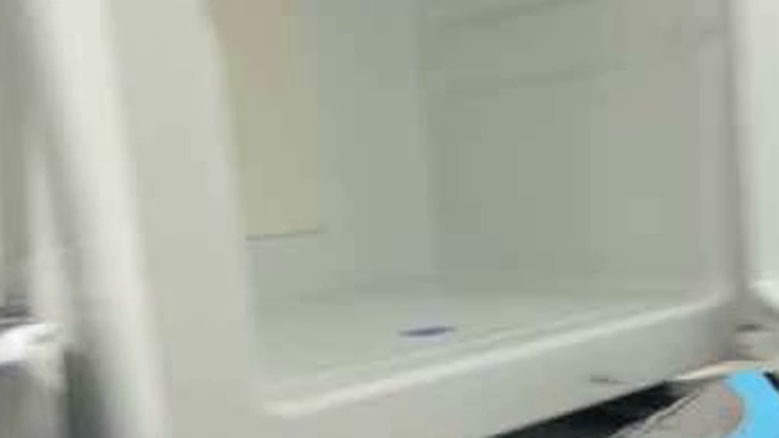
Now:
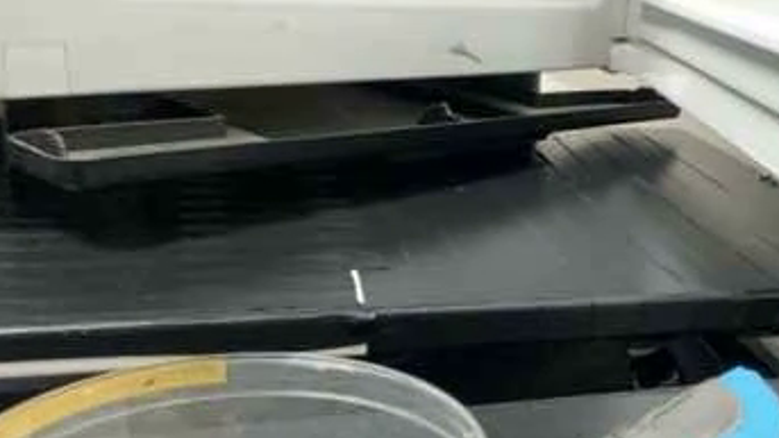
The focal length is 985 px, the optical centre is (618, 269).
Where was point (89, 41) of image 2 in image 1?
out of view
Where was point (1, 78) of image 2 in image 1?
out of view
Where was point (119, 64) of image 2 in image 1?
out of view
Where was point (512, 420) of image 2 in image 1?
out of view
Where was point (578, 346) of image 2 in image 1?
out of view
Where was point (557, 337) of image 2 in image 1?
out of view
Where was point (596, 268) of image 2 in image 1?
out of view
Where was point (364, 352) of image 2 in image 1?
out of view
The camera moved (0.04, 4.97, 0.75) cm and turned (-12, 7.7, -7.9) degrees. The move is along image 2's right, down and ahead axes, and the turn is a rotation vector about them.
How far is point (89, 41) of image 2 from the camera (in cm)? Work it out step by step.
In image 1: out of view, so can't triangulate
Depth by eye ≈ 33.1 cm
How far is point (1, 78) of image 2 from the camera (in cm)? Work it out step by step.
In image 1: out of view, so can't triangulate
Depth by eye ≈ 31.4 cm
